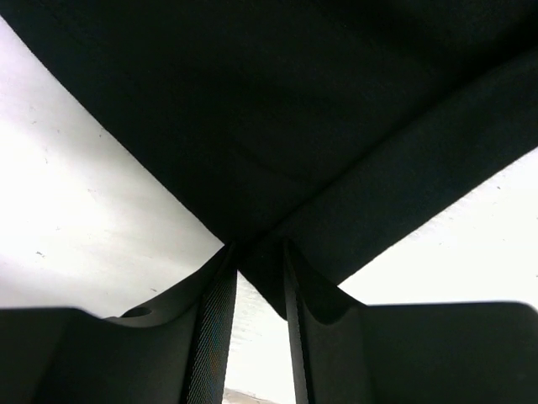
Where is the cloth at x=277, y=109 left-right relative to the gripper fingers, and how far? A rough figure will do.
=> Right: 8 mm.
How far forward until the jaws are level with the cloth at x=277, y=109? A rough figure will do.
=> 32 mm.
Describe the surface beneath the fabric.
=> a white surface with small dark marks
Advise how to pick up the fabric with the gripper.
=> pinch the corner between the fingers and lift gently
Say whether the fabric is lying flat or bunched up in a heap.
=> mostly lying flat
